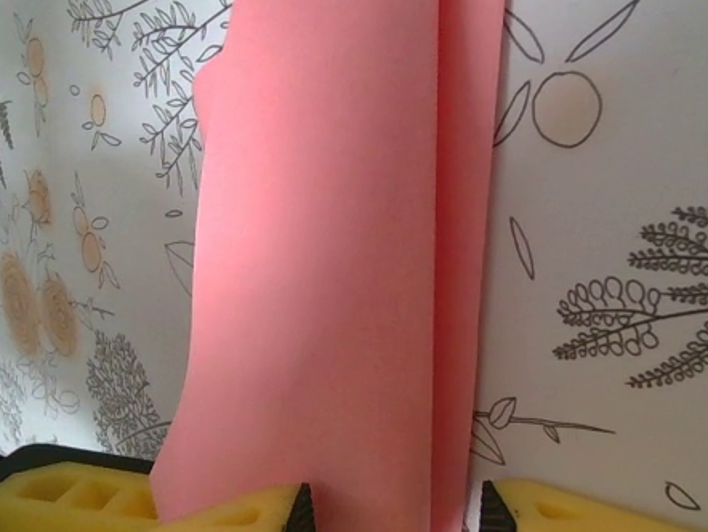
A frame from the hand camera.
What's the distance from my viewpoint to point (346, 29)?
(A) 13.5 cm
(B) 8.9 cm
B
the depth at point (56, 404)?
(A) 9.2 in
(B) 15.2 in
A
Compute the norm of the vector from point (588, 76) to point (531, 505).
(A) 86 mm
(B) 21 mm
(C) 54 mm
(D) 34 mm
C
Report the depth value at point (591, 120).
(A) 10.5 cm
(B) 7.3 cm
B
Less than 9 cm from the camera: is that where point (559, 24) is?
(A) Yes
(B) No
A
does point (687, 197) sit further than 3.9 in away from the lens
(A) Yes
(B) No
B
